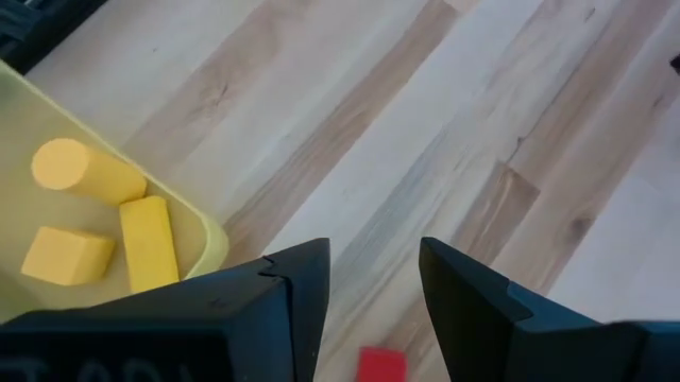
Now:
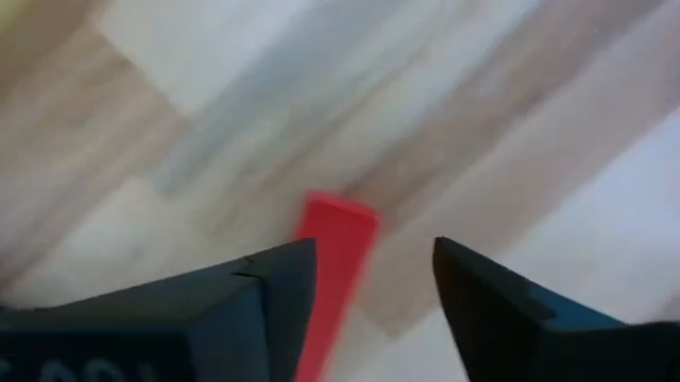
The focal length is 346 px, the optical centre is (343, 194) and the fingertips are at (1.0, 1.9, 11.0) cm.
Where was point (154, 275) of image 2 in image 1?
out of view
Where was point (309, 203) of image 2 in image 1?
[362, 354]
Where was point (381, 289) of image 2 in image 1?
out of view
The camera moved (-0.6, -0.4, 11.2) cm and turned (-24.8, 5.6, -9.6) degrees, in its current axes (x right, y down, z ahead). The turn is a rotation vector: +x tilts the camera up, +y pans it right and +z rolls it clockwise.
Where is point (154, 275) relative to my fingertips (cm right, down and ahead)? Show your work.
Same point in image 1: out of view, so can't triangulate
Depth ≈ 14.1 cm
Right of the camera = (x - centre x) × depth / focal length = (154 - 343) × 14.1 / 346 = -7.7 cm
Down from the camera = (y - centre y) × depth / focal length = (275 - 194) × 14.1 / 346 = 3.3 cm
Offset = (right, down, depth) - fingertips = (-7.7, 3.3, 14.1) - (1.0, 1.9, 11.0) = (-8.7, 1.4, 3.1) cm
Between the fingers? no
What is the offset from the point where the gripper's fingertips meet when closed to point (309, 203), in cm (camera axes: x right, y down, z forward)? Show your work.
Same point in image 1: (362, 354)
Lens distortion: small, but the point shifts too little to triangulate reliably
Depth ≈ 14.0 cm
Right of the camera = (x - centre x) × depth / focal length = (309 - 343) × 14.0 / 346 = -1.4 cm
Down from the camera = (y - centre y) × depth / focal length = (203 - 194) × 14.0 / 346 = 0.4 cm
Offset = (right, down, depth) - fingertips = (-1.4, 0.4, 14.0) - (1.0, 1.9, 11.0) = (-2.4, -1.5, 3.0) cm
Between the fingers? no
